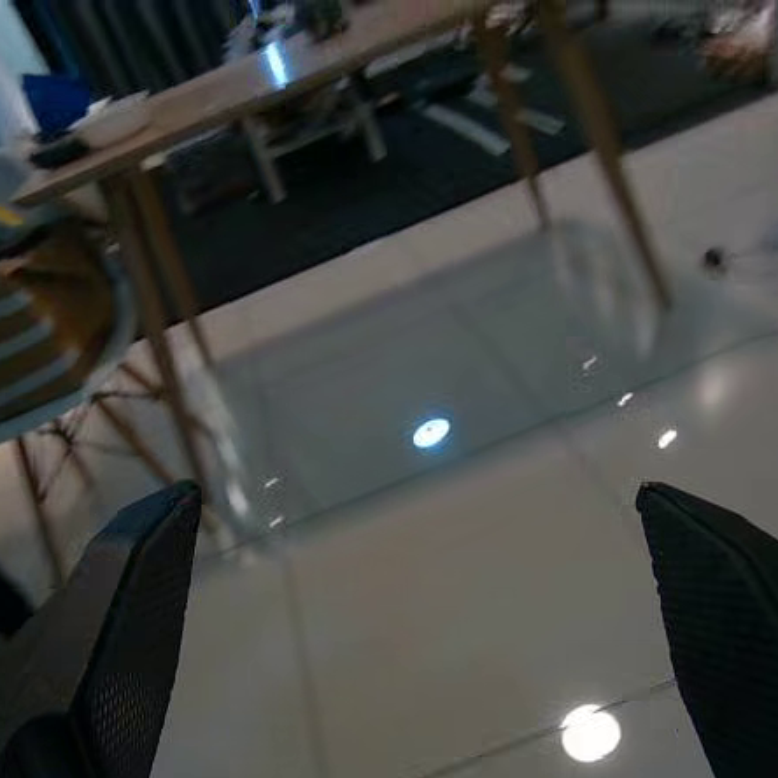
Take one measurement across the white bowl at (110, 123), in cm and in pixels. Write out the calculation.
True size ≈ 11.8 cm
Endpoints: (82, 138), (146, 105)
Apparent size = √((146 − 82)² + (138 − 105)²) = 72 px
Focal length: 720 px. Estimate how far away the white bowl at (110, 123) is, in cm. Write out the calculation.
Depth = focal length × true size ÷ apparent size = 720 × 11.8 ÷ 72 = 118.0 cm
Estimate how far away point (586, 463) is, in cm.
114.8
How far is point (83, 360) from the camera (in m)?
1.131
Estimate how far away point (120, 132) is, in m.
1.160
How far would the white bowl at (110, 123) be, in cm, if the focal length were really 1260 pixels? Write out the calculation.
Depth = focal length × true size ÷ apparent size = 1260 × 11.8 ÷ 72 = 206.5 cm
